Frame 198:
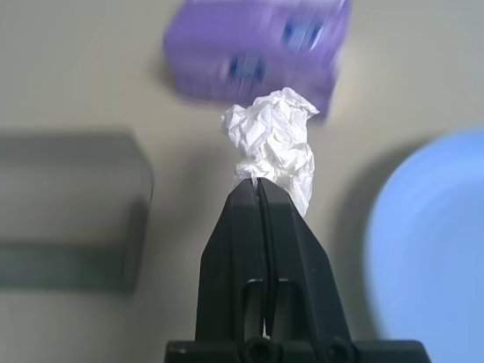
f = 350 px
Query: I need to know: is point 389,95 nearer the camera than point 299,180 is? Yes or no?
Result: No.
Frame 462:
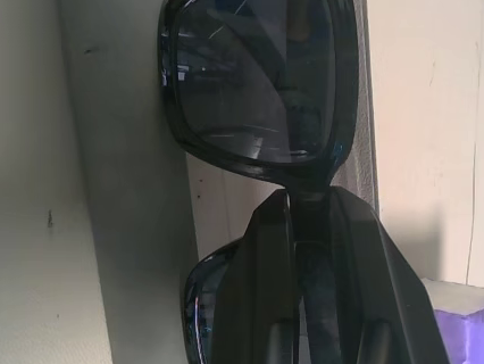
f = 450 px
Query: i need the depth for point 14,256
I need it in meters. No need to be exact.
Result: 0.13 m.
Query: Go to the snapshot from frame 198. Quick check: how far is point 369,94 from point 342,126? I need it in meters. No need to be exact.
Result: 0.04 m.
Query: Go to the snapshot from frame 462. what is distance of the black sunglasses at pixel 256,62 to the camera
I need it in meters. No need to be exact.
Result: 0.12 m.
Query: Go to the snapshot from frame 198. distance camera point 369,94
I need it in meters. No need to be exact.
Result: 0.26 m.
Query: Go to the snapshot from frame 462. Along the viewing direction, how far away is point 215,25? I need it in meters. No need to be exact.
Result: 0.12 m.
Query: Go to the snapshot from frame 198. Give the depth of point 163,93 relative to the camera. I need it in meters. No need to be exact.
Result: 0.28 m.
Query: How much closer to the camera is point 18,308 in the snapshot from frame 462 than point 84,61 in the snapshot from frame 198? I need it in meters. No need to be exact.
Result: 0.17 m.
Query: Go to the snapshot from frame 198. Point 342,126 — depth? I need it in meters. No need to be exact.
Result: 0.25 m.
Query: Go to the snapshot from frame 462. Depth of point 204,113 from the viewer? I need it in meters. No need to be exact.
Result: 0.13 m.
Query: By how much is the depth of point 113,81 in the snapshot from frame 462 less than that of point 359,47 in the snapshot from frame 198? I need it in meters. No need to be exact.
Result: 0.16 m.
